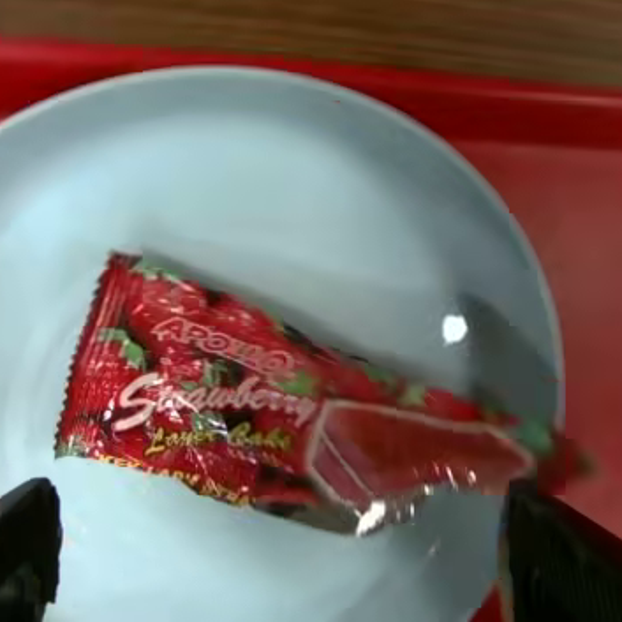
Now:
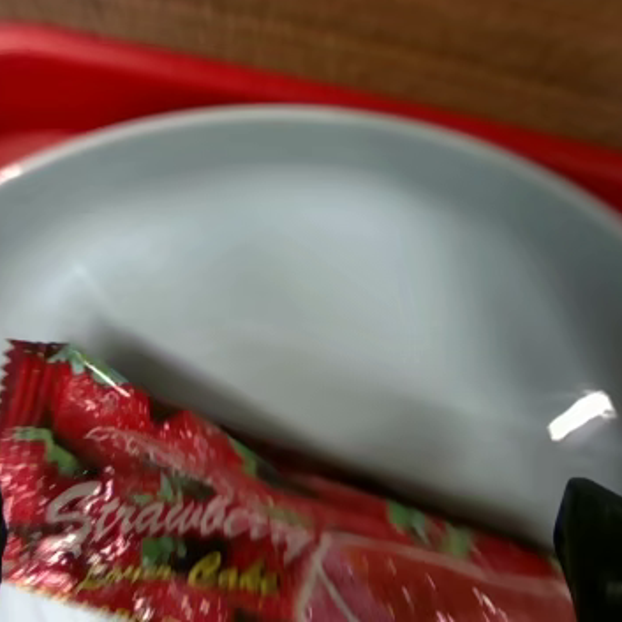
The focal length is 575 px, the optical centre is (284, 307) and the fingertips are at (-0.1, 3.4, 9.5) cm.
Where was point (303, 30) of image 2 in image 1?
[160, 11]
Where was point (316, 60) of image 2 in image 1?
[175, 32]
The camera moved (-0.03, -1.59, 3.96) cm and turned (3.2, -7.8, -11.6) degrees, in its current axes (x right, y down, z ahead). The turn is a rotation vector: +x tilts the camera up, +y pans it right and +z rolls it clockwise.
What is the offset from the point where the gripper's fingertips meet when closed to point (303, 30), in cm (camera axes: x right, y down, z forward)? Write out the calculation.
Match in image 1: (160, 11)
Lens distortion: small, but the point shifts too little to triangulate reliably
Depth: about 10.6 cm
Right of the camera = (x - centre x) * depth / focal length = (303 - 284) * 10.6 / 575 = 0.4 cm
Down from the camera = (y - centre y) * depth / focal length = (30 - 307) * 10.6 / 575 = -5.1 cm
Offset = (right, down, depth) - fingertips = (0.4, -5.1, 10.6) - (-0.1, 3.4, 9.5) = (0.5, -8.5, 1.1) cm
Between the fingers? no
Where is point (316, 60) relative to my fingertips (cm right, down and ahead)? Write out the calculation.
Match in image 1: (175, 32)
Lens distortion: small
Without the rotation = (175, 32) rotated by (-3.2, 7.8, 11.6) degrees = (308, 65)
Shift in x = 308 - 316 = -8 px, too small to triangulate
Depth: about 10.7 cm
Right of the camera = (x - centre x) * depth / focal length = (316 - 284) * 10.7 / 575 = 0.6 cm
Down from the camera = (y - centre y) * depth / focal length = (60 - 307) * 10.7 / 575 = -4.6 cm
Offset = (right, down, depth) - fingertips = (0.6, -4.6, 10.7) - (-0.1, 3.4, 9.5) = (0.7, -8.0, 1.2) cm
Between the fingers? no
